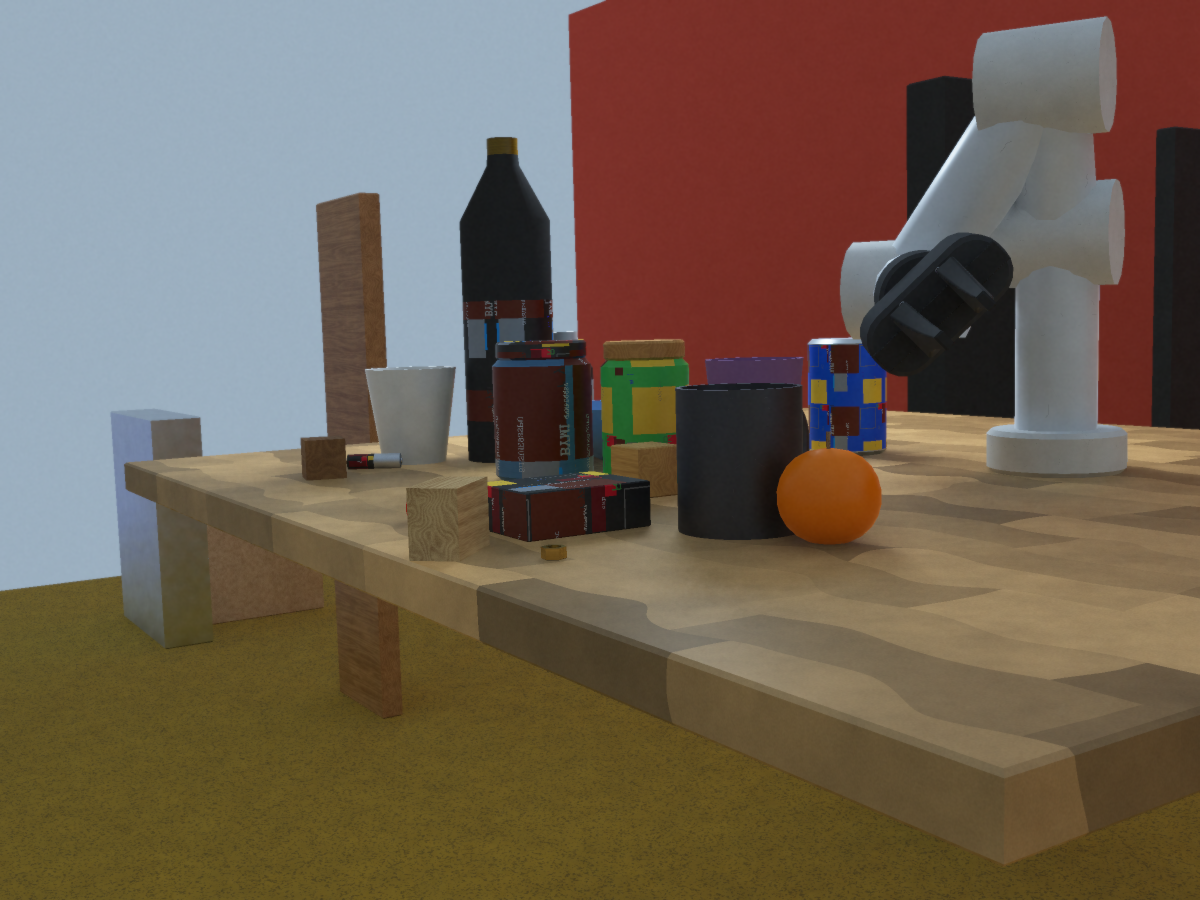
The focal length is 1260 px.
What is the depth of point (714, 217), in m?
5.491
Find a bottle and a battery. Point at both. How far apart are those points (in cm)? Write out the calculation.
Bottle: pixel (501, 281), depth ≈ 119.4 cm
Battery: pixel (374, 461), depth ≈ 118.8 cm
Difference across the image ≈ 20.8 cm
Depth difference = 119.4 - 118.8 = 0.6 cm
Total distance = sqrt(difference across the image^2 + depth difference^2) = sqrt(20.8^2 + 0.6^2) = 20.8 cm
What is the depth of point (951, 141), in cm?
227.7
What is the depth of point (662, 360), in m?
0.996
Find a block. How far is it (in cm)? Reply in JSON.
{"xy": [648, 465], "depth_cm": 94.3}
